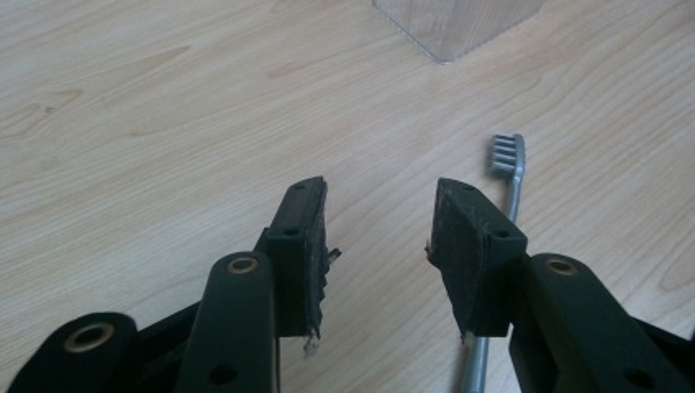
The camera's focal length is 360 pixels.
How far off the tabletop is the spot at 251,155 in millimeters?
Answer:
0 millimetres
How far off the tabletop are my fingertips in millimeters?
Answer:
68 millimetres
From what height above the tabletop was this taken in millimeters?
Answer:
173 millimetres
